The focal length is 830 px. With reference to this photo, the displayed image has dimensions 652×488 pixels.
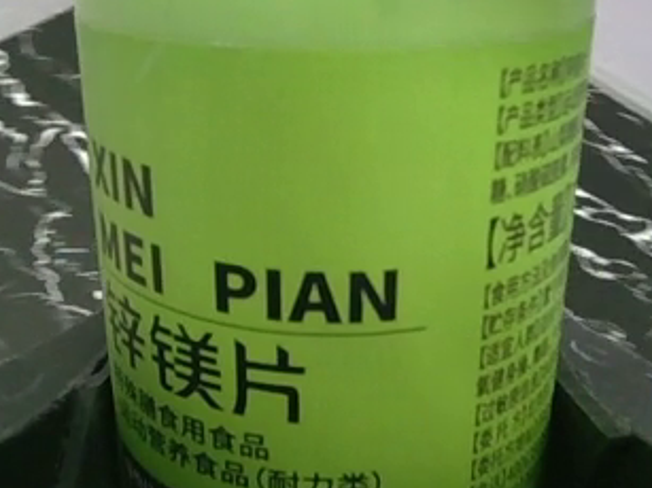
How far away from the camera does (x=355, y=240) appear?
69 mm

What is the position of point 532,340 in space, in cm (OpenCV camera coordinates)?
(2.1, 1.0, 8.3)

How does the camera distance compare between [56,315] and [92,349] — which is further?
[56,315]

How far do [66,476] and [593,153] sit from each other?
25.28 inches

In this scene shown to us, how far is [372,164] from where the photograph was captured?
0.067 metres

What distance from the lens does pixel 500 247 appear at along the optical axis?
0.244 feet

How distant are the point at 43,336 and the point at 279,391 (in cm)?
50.7

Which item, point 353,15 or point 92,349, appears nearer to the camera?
point 353,15

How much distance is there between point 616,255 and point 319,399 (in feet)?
1.885

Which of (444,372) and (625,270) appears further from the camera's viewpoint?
(625,270)

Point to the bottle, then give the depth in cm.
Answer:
(334, 187), 6.7 cm

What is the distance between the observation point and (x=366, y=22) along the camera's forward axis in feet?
0.202

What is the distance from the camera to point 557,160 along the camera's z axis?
0.254ft

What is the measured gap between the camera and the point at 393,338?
0.240 feet

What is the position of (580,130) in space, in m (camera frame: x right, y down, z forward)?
(0.026, -0.012, 0.083)

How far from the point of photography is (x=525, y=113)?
71 mm

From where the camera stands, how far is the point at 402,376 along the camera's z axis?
7.5 cm
